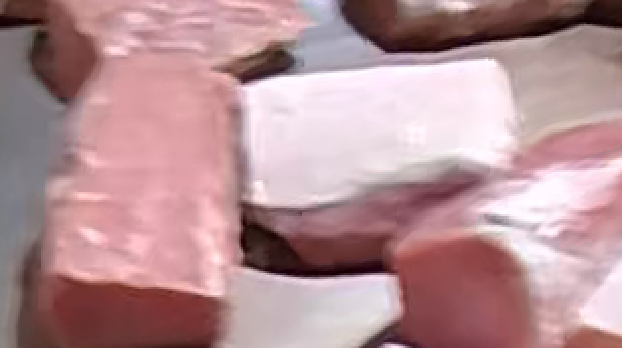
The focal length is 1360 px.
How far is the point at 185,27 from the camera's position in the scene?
858 millimetres

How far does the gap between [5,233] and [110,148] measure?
0.089 meters

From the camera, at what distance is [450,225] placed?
66.6 centimetres

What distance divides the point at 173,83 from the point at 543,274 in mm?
268

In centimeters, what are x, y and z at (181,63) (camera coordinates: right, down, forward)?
(-7.8, -6.7, 82.7)

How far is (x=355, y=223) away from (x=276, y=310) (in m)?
0.063

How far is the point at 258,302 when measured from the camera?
2.406 feet

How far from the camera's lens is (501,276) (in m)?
0.653

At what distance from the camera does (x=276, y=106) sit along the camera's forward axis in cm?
78.4

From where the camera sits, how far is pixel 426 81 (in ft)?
2.567

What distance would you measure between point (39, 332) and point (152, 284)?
0.232ft

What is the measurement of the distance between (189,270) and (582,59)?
0.358 meters

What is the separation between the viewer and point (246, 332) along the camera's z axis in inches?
28.37

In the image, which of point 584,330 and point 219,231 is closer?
point 584,330

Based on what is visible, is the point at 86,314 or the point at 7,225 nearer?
the point at 86,314

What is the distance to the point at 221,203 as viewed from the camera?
28.98 inches

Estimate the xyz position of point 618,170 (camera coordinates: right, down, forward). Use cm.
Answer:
(15.8, -0.2, 68.7)

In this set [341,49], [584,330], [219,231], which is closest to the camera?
[584,330]

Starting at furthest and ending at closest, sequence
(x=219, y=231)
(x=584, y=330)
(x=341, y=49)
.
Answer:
1. (x=341, y=49)
2. (x=219, y=231)
3. (x=584, y=330)

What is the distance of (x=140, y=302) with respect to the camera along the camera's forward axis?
0.688m

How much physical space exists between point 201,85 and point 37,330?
0.181 meters

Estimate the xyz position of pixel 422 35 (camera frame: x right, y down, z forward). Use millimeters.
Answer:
(74, -93, 902)

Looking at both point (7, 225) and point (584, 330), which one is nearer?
point (584, 330)
